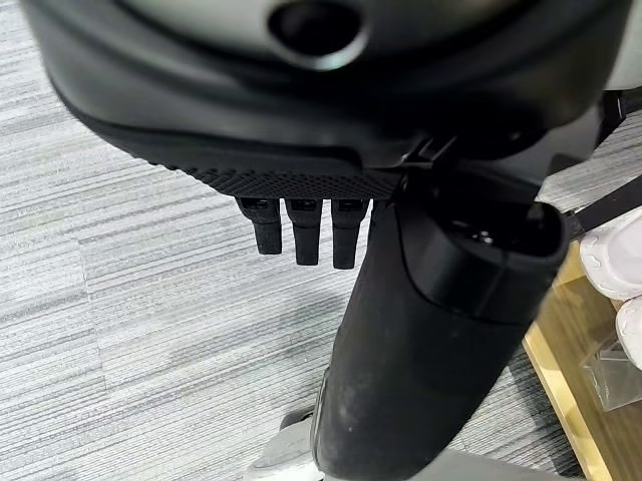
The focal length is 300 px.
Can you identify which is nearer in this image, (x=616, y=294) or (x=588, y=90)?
(x=588, y=90)

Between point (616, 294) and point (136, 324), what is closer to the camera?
point (616, 294)

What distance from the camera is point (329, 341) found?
56.0 centimetres

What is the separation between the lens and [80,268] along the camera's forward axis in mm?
564

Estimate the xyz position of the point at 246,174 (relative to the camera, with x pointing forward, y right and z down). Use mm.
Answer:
(76, -22, -19)

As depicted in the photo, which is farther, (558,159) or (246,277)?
(246,277)

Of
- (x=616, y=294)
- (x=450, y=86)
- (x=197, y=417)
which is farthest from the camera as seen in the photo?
(x=197, y=417)

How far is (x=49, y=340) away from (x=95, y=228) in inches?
8.26

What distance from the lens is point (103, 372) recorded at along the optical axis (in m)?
0.52

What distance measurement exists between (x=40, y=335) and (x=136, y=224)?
0.24 m

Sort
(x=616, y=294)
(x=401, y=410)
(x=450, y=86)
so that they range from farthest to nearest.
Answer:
(x=616, y=294) > (x=401, y=410) > (x=450, y=86)

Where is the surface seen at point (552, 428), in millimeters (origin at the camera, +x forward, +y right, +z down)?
(556, 398, 322)

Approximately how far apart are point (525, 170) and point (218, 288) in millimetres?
580

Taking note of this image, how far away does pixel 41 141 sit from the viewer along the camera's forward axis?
62.7 cm

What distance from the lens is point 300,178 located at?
0.08 meters

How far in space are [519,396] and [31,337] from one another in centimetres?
88.0

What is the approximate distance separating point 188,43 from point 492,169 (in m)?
0.06

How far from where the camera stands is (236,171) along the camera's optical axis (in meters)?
0.07

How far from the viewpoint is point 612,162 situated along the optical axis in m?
0.69

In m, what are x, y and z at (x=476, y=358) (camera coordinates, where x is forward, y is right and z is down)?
(0.067, 0.031, 0.023)

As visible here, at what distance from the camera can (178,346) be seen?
1.777ft

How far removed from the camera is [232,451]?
0.50 m

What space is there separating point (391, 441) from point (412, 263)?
0.06 m
